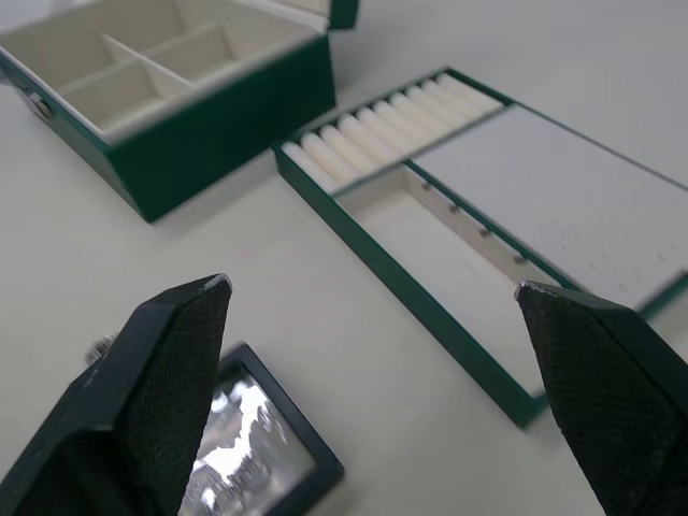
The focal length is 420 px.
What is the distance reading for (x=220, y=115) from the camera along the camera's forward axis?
0.263m

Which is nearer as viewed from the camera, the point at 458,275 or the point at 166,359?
the point at 166,359

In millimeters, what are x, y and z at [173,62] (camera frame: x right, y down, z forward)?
(-146, -168, 360)

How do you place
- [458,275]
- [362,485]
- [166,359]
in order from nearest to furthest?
[166,359], [362,485], [458,275]

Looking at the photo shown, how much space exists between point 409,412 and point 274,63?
0.226 meters

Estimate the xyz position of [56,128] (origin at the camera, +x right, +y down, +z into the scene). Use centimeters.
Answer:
(-22.0, -9.9, 31.8)

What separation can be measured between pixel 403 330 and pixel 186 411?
0.142m

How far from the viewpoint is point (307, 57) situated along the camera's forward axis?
11.35 inches

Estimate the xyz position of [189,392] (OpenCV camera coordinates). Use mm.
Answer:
(-27, 24, 75)

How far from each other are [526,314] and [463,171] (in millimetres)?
162

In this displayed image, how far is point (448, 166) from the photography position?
249 mm

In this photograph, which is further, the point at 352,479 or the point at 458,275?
the point at 458,275

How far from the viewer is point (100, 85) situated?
329 millimetres

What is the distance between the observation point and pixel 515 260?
0.208m

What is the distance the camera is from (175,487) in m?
0.069

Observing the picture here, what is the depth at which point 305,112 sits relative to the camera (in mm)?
312

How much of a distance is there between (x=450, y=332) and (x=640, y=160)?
18.6 cm

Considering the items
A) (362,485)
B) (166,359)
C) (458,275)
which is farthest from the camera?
(458,275)

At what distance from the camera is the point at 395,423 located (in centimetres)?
17.4

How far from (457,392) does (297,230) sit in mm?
129

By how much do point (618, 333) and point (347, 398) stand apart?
0.428 feet

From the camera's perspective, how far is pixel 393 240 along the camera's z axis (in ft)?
0.771
